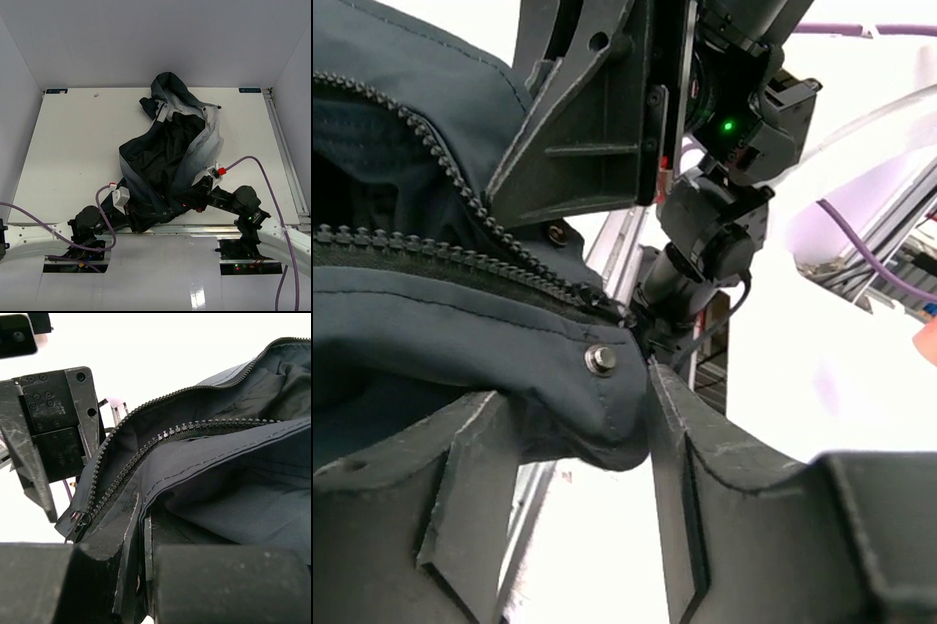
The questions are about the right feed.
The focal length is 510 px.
distance camera to the metal snap at <603, 360>: 0.15m
